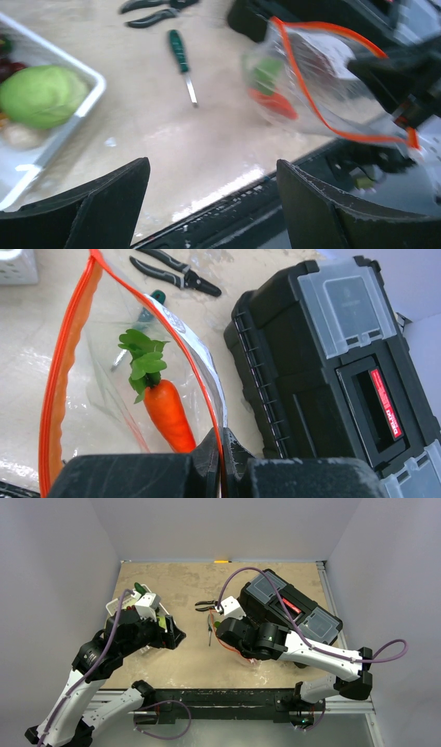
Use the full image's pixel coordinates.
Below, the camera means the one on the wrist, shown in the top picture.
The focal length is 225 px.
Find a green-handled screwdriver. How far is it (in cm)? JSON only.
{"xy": [180, 57], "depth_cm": 44.1}
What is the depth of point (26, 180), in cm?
27.7
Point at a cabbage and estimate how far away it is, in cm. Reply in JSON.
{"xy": [43, 96], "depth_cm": 28.4}
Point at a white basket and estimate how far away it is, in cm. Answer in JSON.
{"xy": [78, 122], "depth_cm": 30.8}
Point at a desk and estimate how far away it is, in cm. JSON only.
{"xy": [150, 135], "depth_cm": 42.0}
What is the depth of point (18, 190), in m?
0.273
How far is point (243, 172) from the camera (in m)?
0.477
